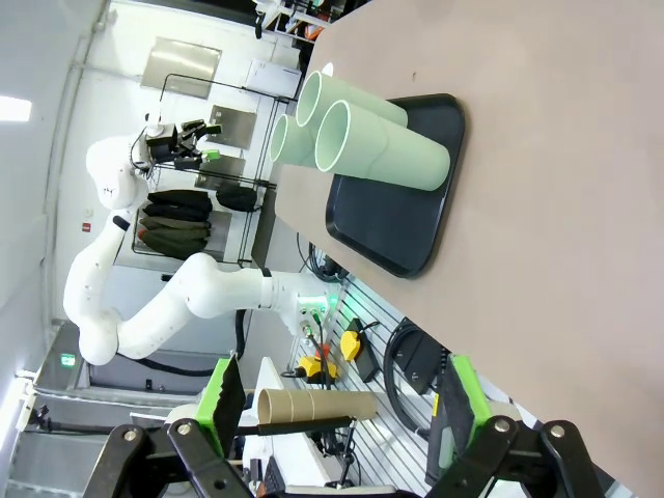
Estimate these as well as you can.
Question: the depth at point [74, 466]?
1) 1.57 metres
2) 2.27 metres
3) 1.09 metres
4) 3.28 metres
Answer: 2) 2.27 metres

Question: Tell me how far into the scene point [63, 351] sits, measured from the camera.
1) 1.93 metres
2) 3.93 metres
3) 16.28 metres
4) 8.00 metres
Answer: 2) 3.93 metres

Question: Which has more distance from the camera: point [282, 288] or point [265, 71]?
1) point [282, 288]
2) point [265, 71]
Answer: 2) point [265, 71]

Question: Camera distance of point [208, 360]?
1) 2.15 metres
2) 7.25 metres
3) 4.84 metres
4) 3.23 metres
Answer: 3) 4.84 metres

